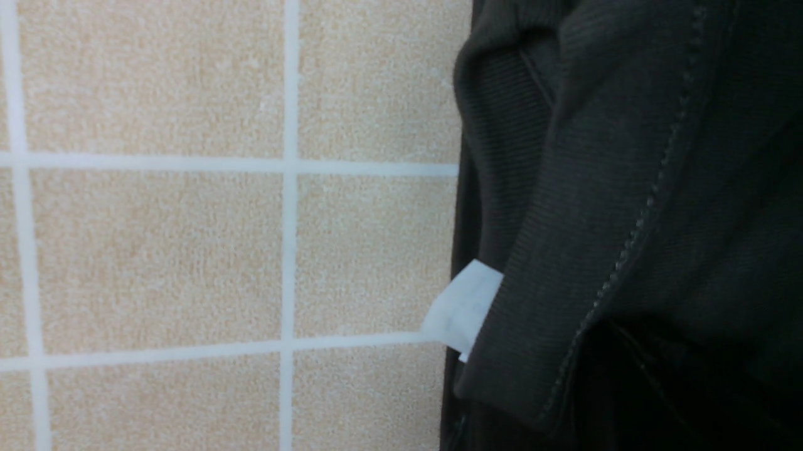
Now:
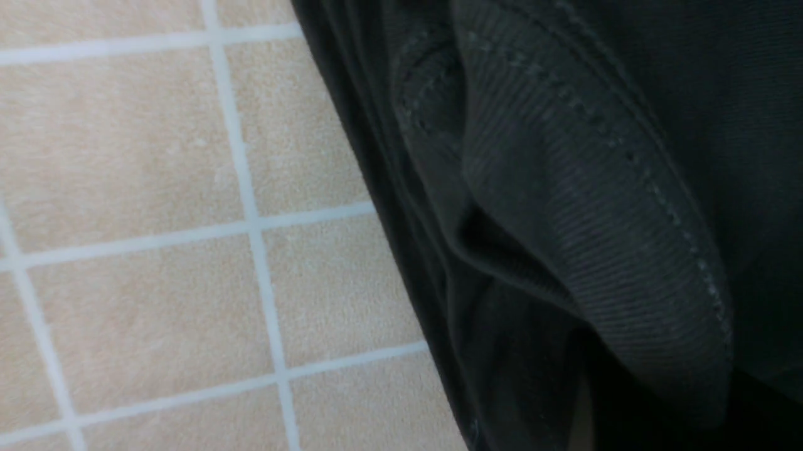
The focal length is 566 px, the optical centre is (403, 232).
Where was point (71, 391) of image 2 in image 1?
[46, 323]
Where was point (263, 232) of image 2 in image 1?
[299, 176]
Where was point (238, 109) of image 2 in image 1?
[300, 35]
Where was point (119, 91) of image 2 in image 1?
out of view
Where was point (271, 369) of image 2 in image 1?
[277, 335]
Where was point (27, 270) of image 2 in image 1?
[30, 172]
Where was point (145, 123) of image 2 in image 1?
[199, 29]
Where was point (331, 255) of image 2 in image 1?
[365, 216]
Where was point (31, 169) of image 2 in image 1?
[61, 53]
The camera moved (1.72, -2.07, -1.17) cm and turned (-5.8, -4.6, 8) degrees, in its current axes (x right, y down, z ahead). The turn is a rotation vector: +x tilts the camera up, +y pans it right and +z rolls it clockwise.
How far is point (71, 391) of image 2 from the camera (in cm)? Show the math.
Match in image 1: (46, 323)
Lens distortion: small
Corrected for the turn = (46, 323) rotated by (5.8, 4.6, -8) degrees = (122, 305)
Disparity in y = 305 - 391 = -86 px
Pixels from centre = 305 - 232 = 73 px
Depth = (focal length * move down - pixels from centre * move ahead) / disparity = (566 * (-2.07) - 73 * (-1.17)) / (-86) = (-1171.62 - (-85.41)) / (-86) = -1086.21 / (-86) = 12.6 cm
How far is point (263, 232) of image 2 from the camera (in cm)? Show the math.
Match in image 1: (299, 176)
Lens distortion: small
Corrected for the turn = (299, 176) rotated by (5.8, 4.6, -8) degrees = (333, 131)
Disparity in y = 131 - 232 = -101 px
Pixels from centre = 131 - 232 = -101 px
Depth = (focal length * move down - pixels from centre * move ahead) / disparity = (566 * (-2.07) - (-101) * (-1.17)) / (-101) = (-1171.62 - 118.17) / (-101) = -1289.79 / (-101) = 12.8 cm
